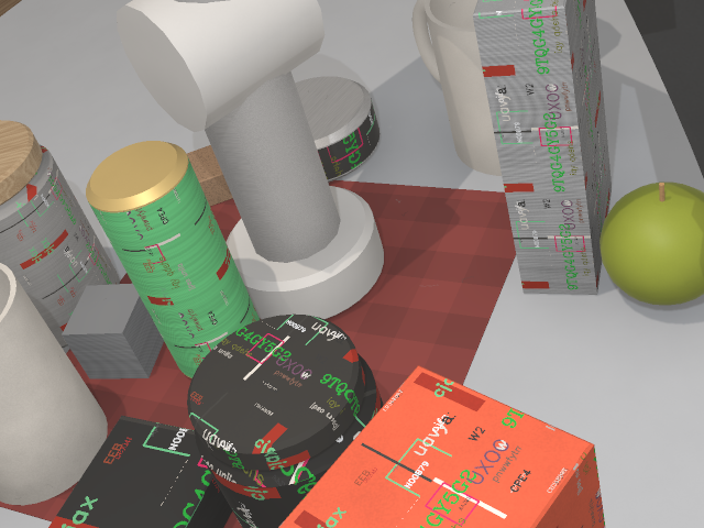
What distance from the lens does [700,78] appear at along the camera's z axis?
24.8 centimetres

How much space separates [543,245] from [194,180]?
182 millimetres

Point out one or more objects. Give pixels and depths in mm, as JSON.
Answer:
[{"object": "cube", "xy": [113, 333], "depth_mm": 544}, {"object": "can", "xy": [171, 248], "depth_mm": 484}, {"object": "jar", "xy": [278, 411], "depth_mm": 392}, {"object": "box", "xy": [549, 135], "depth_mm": 465}]

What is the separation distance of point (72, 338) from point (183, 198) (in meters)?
0.13

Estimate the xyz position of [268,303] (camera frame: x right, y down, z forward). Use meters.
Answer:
(-0.047, 0.022, 0.557)

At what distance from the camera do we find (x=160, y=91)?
0.49 metres

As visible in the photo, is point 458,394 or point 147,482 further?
point 147,482

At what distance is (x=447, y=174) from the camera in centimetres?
63.8

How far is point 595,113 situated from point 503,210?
101mm

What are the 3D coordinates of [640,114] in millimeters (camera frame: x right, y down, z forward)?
(183, -95, 633)

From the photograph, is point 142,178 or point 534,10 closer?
point 534,10

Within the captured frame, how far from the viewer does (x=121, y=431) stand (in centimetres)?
50.0

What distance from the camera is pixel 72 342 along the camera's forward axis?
557 mm

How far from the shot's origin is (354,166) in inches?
25.88

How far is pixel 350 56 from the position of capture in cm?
77.4

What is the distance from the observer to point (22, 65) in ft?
2.98

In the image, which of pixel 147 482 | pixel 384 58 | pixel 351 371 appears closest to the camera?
pixel 351 371

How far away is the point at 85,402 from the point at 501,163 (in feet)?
0.82
